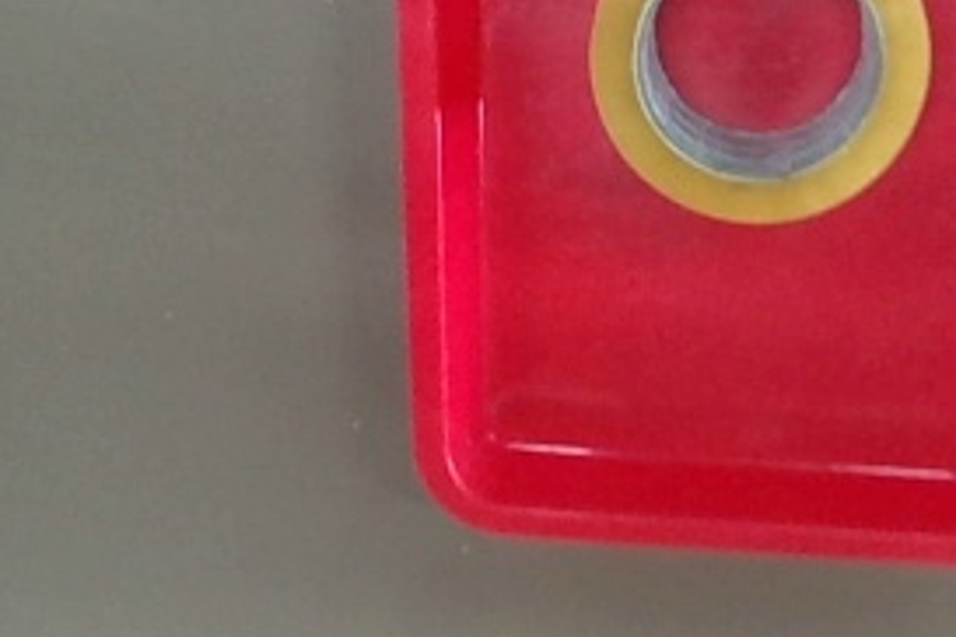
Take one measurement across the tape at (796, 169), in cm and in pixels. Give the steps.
Real span ≈ 11.0 cm
Edges: (593, 56), (929, 56)
Apparent span = 929 - 593 = 336 px
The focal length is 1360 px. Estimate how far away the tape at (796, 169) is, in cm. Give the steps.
Depth = focal length * real span / apparent span = 1360 * 11.0 / 336 = 44.5 cm
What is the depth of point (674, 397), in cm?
54.7
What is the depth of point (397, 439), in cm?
56.6
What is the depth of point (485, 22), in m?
0.50
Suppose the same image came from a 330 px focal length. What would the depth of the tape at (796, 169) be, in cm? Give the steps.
Depth = focal length * real span / apparent span = 330 * 11.0 / 336 = 10.8 cm
